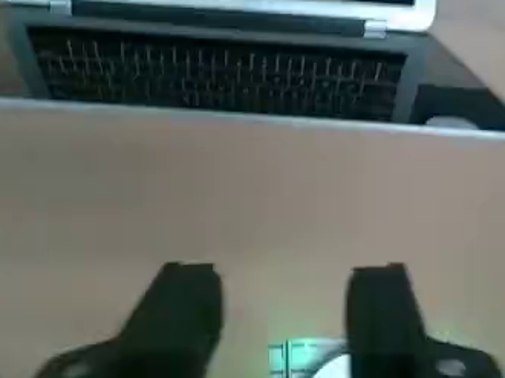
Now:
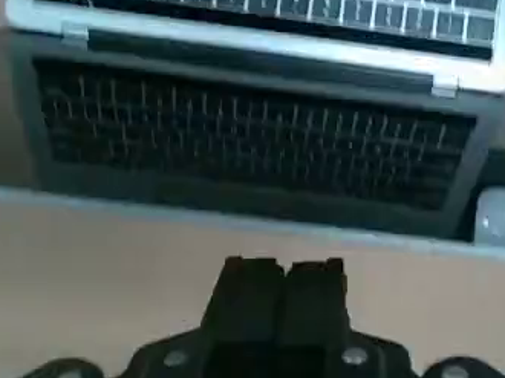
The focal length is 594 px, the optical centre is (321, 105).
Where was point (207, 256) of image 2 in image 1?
[194, 198]
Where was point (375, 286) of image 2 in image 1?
[344, 216]
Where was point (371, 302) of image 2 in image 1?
[341, 230]
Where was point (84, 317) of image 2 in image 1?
[92, 259]
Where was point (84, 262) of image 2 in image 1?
[88, 210]
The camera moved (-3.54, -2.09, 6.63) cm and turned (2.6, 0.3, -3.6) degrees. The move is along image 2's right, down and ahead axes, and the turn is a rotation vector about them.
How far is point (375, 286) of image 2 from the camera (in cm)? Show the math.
Same point in image 1: (344, 216)
Lens distortion: small
With the camera's turn undone = (344, 216) rotated by (-2.6, -0.3, 3.6) degrees = (333, 245)
Shift in x = 333 − 375 = -42 px
Pixels from centre = 333 − 321 = 12 px
Depth = (focal length × move right − pixels from centre × move ahead) ÷ shift = (594 × (-3.54) − 12 × 6.63) ÷ (-42) = (-2102.76 − 79.56) ÷ (-42) = -2182.32 ÷ (-42) = 52.0 cm
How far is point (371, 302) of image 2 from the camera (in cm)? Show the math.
Same point in image 1: (341, 230)
Lens distortion: small
With the camera's turn undone = (341, 230) rotated by (-2.6, -0.3, 3.6) degrees = (329, 259)
Shift in y = 259 − 302 = -43 px
Pixels from centre = 259 − 105 = 154 px
Depth = (focal length × move down − pixels from centre × move ahead) ÷ shift = (594 × (-2.09) − 154 × 6.63) ÷ (-43) = (-1241.46 − 1021.02) ÷ (-43) = -2262.48 ÷ (-43) = 52.6 cm
